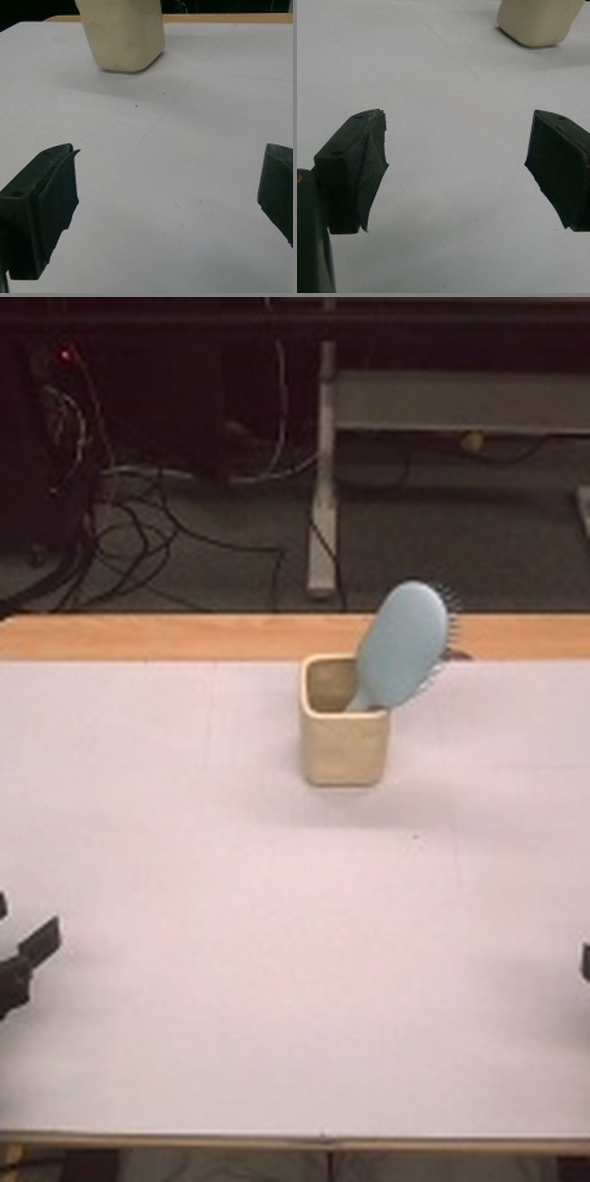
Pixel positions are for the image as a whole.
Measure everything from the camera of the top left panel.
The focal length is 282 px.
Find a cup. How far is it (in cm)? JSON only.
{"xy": [123, 35], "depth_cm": 31.7}
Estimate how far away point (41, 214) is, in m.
0.072
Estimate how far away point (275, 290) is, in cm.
14.8
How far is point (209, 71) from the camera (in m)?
0.325
